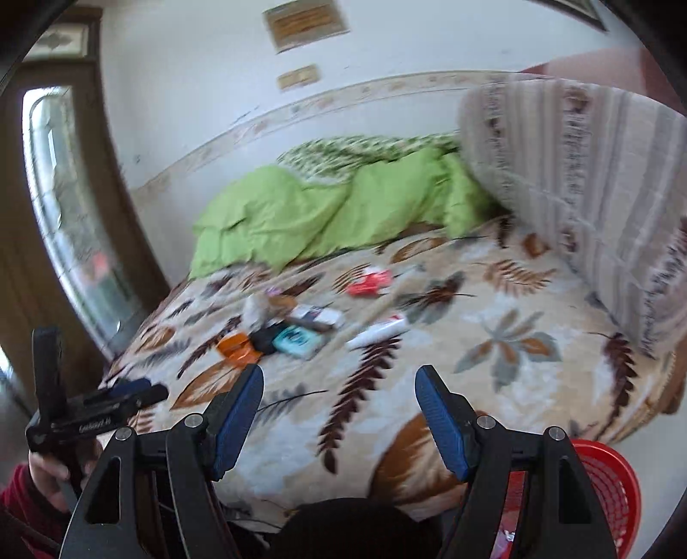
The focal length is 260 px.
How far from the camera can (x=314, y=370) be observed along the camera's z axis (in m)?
0.387

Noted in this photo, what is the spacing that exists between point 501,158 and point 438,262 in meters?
0.315

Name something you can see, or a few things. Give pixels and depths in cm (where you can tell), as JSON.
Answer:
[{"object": "basket", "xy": [610, 486]}, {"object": "orange wrapper", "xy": [238, 346], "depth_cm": 42.0}, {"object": "tube", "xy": [378, 331], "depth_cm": 39.7}, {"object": "red sleeve", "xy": [20, 494]}]

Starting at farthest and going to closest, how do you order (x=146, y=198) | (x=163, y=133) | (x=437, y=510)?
(x=146, y=198), (x=163, y=133), (x=437, y=510)

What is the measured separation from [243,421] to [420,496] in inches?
9.49

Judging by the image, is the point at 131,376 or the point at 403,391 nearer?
the point at 403,391

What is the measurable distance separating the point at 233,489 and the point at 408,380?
0.903 feet

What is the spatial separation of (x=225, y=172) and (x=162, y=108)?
58.2 cm

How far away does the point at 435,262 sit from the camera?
0.546 metres

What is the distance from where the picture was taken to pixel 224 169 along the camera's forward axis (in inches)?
40.84

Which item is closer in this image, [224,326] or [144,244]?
[224,326]

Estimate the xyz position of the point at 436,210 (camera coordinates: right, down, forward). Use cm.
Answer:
(30.4, -26.9, 74.8)

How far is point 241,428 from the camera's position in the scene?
0.086m

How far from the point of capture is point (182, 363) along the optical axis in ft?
1.612

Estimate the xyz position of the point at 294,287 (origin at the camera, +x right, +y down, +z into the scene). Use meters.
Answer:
(-0.111, -0.022, 0.661)

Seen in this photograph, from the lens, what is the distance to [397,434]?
258 millimetres

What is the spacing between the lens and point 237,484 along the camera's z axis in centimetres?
25.9

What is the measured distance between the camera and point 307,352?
16.34 inches
